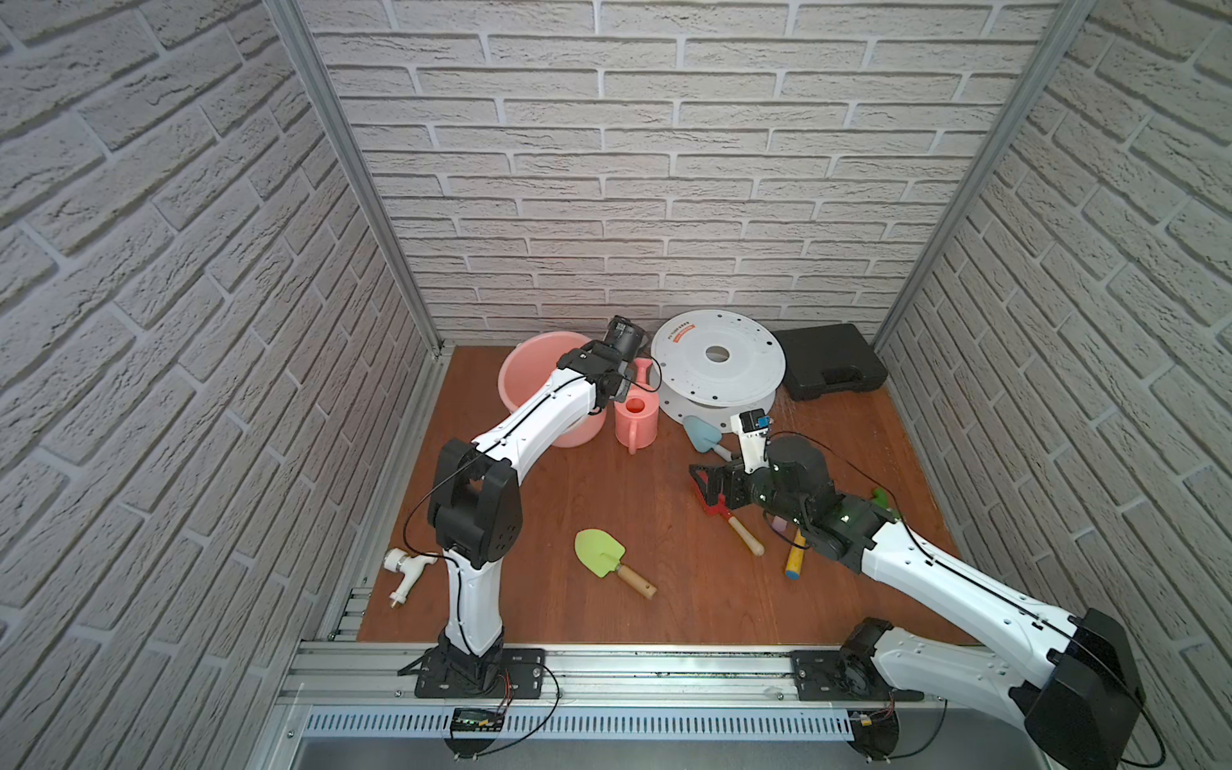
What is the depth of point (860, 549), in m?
0.534
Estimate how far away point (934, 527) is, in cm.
92.3
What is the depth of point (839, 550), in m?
0.556
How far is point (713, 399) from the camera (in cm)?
99.4
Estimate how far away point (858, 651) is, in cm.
65.6
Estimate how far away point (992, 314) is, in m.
0.871
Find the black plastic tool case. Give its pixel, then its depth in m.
(824, 359), 1.110 m
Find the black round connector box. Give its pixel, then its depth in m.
(880, 728), 0.720 m
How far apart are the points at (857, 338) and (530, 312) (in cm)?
83.7
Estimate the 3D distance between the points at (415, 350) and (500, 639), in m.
0.783
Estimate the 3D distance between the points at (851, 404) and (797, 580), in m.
0.466
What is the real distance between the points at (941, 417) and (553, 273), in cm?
93.1
